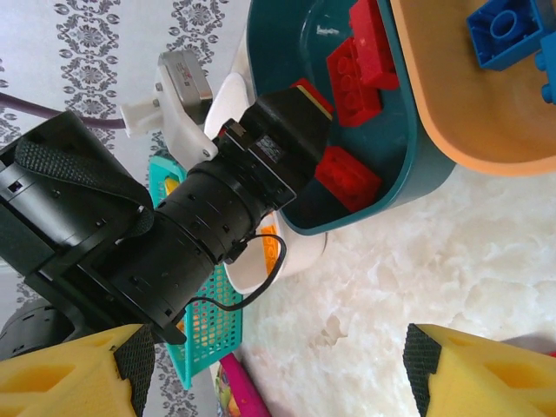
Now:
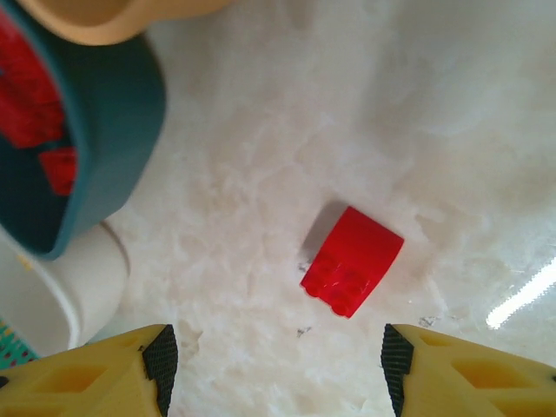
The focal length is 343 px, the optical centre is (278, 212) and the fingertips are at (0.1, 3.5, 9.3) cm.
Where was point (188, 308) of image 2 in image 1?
[348, 314]
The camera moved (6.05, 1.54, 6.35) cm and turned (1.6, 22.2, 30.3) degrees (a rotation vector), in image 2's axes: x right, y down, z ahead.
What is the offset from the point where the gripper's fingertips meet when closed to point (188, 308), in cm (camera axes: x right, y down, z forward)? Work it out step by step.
Same point in image 1: (348, 314)
Lens distortion: small
Corrected for the turn = (348, 314) rotated by (-1.6, -22.2, -30.3) degrees = (263, 307)
Shift in x = 263 − 188 = 75 px
Pixels from centre = 263 − 278 = -15 px
Depth = (focal length × move right − pixels from centre × move ahead) ÷ shift = (343 × 6.05 − (-15) × 6.35) ÷ 75 = (2075.15 − (-95.25)) ÷ 75 = 2170.4 ÷ 75 = 28.9 cm
Right of the camera = (x − centre x) × depth ÷ focal length = (188 − 278) × 28.9 ÷ 343 = -7.6 cm
Down from the camera = (y − centre y) × depth ÷ focal length = (308 − 212) × 28.9 ÷ 343 = 8.1 cm
Offset = (right, down, depth) − fingertips = (-7.6, 8.1, 28.9) − (0.1, 3.5, 9.3) = (-7.7, 4.6, 19.6) cm
Between the fingers? no
